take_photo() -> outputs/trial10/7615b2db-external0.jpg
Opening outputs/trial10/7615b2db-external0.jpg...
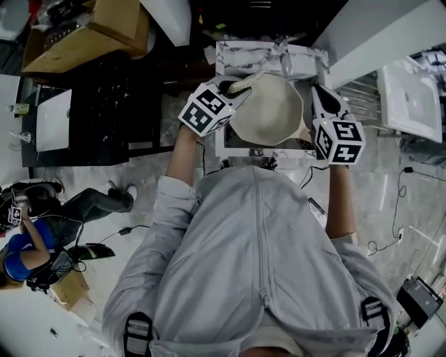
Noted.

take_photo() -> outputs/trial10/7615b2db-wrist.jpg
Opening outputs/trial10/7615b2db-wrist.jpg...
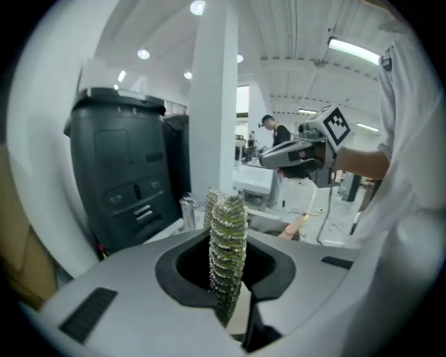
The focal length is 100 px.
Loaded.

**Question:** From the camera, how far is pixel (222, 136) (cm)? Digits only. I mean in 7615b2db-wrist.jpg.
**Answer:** 57.1

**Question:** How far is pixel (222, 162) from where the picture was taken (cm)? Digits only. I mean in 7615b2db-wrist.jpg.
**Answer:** 62.1

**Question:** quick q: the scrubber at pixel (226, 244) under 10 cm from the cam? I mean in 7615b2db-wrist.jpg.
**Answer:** Yep.

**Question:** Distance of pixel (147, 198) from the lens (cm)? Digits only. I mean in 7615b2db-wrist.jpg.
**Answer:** 54.1

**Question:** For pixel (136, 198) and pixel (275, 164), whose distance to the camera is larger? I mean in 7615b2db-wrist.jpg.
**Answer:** pixel (136, 198)

